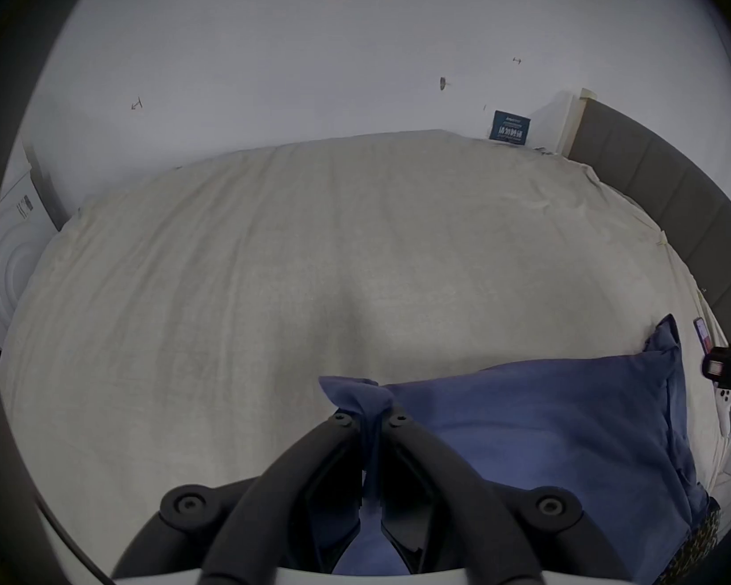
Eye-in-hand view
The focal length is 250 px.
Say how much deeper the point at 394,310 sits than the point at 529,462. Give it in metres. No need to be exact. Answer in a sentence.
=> How much farther the point at 394,310 is than the point at 529,462 from the camera: 0.11 m.
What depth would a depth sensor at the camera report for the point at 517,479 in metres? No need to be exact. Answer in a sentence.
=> The depth of the point at 517,479 is 0.13 m.
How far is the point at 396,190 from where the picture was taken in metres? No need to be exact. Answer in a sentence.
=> The z-distance from the camera to the point at 396,190 is 0.40 m.
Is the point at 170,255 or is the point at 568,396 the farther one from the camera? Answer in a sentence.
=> Between the point at 568,396 and the point at 170,255, the one that lies farther from the camera is the point at 170,255.
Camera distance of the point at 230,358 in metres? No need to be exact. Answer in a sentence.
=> Along the camera's viewing axis, the point at 230,358 is 0.21 m out.
